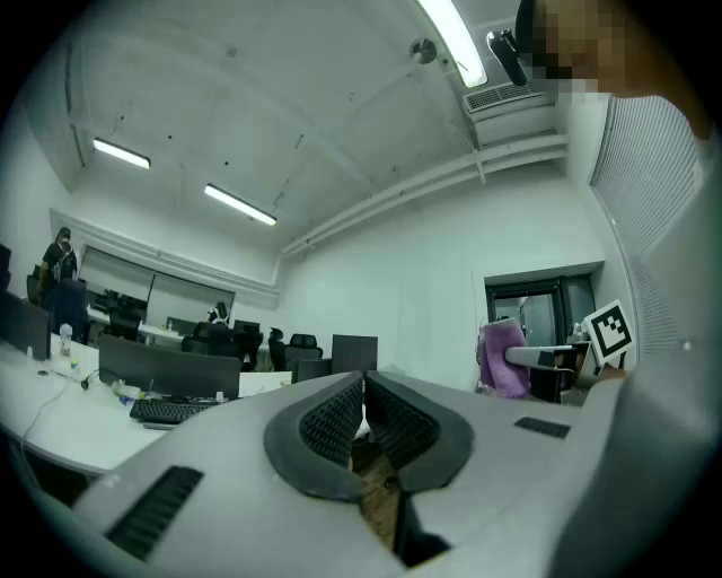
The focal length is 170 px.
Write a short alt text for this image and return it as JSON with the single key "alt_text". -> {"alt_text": "Fisheye view past grey gripper jaws into a white office with desks, monitors and ceiling lights"}
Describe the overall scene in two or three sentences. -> This is a fisheye view of a white-walled office with desks, monitors, dark office chairs and long ceiling lights. Grey gripper jaws with dark textured pads fill the lower foreground. A person stands in the background on the left, and a purple item hangs on the right near a dark-framed doorway.
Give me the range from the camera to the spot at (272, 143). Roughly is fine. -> It's about 174 centimetres away.
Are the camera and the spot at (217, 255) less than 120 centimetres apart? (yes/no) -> No
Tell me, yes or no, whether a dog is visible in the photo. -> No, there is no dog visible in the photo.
